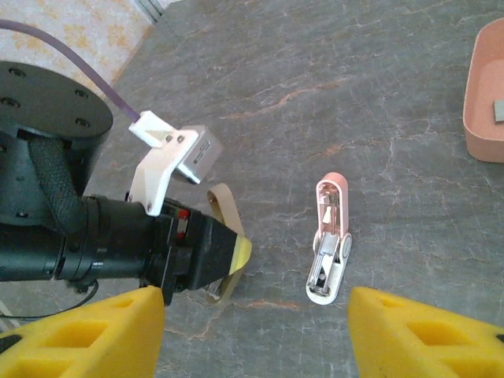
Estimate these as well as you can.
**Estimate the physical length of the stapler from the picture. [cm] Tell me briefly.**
11.4 cm or so.

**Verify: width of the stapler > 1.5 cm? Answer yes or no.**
Yes.

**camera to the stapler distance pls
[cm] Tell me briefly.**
Roughly 27.0 cm from the viewpoint.

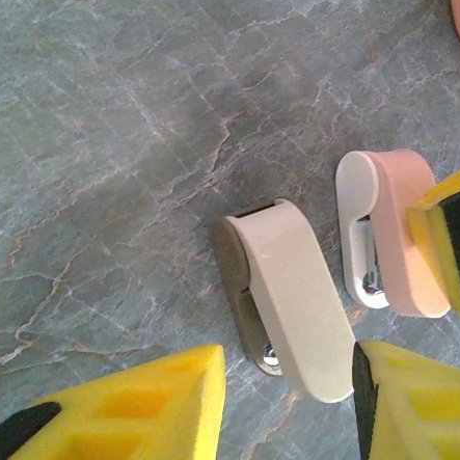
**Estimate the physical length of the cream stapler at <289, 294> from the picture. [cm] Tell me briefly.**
6.1 cm or so.

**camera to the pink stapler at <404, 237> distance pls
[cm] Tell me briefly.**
Roughly 14.3 cm from the viewpoint.

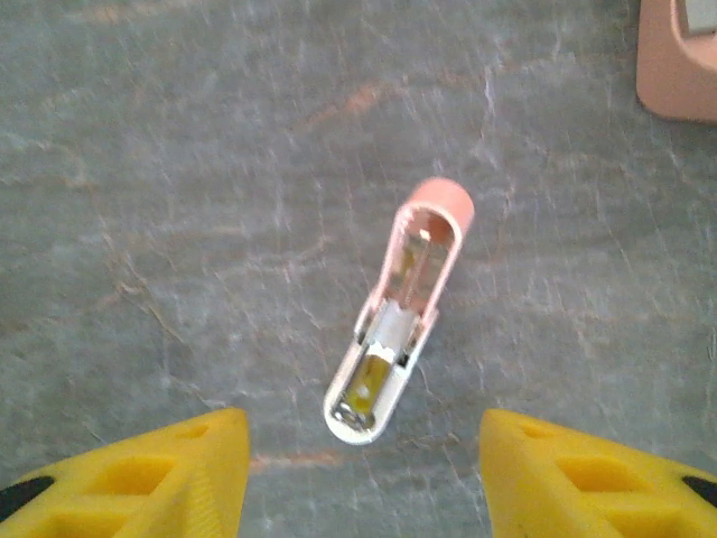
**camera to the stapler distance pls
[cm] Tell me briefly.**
Roughly 17.4 cm from the viewpoint.

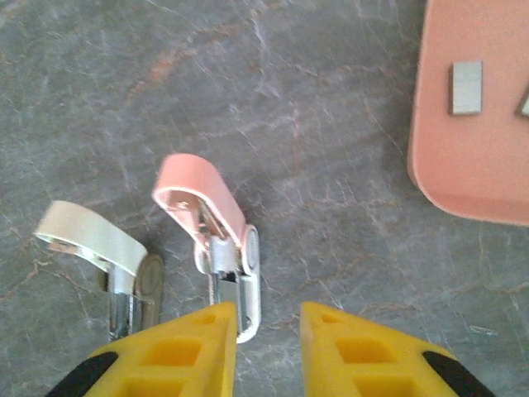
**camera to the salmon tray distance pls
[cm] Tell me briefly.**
Roughly 15.5 cm from the viewpoint.

